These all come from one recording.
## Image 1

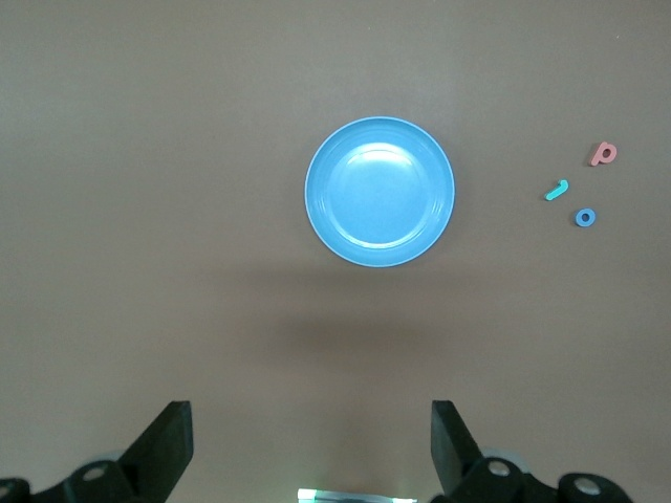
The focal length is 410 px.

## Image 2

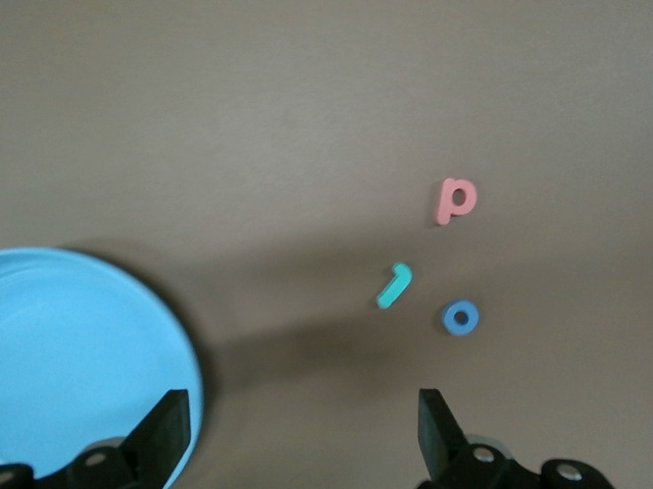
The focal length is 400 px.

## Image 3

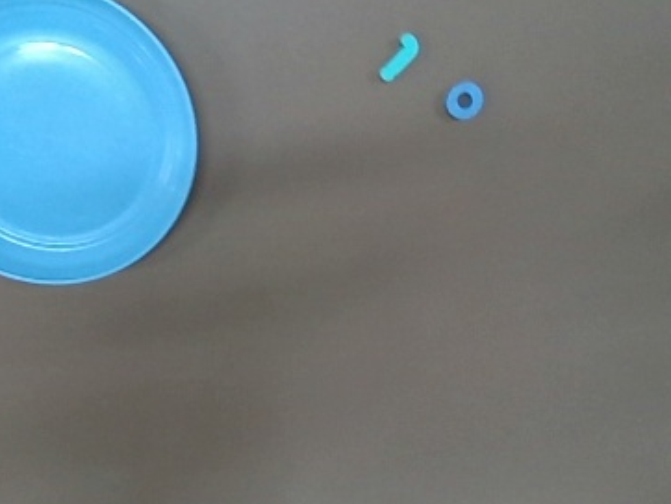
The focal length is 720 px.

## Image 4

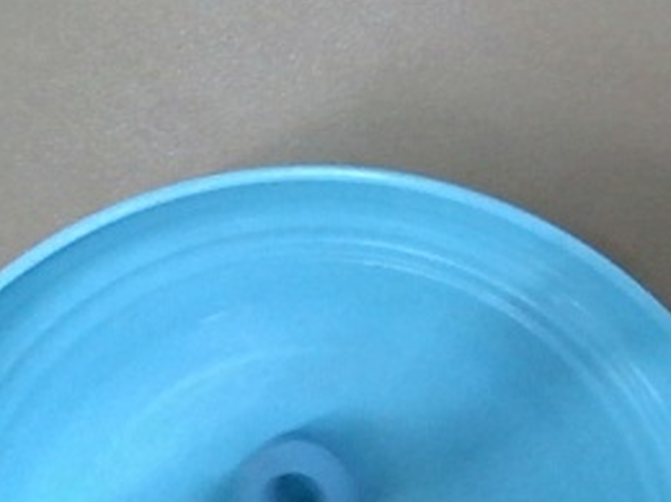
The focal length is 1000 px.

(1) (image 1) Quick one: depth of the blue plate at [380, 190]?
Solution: About 55.6 cm.
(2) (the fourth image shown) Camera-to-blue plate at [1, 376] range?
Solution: About 21.3 cm.
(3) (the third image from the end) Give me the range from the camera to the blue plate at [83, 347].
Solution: About 27.1 cm.
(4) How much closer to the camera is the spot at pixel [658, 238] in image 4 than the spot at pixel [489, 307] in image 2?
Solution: 7.1 cm.
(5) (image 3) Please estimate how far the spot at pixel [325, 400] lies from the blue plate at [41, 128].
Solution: About 29.4 cm.
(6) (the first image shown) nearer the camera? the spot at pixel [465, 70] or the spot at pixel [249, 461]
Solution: The spot at pixel [465, 70].
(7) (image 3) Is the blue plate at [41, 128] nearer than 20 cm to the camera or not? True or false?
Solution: False.
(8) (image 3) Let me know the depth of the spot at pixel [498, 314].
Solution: About 56.9 cm.
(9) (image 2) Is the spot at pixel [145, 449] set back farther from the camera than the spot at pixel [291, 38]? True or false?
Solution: False.
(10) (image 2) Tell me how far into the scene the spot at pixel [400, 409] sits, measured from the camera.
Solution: About 29.7 cm.
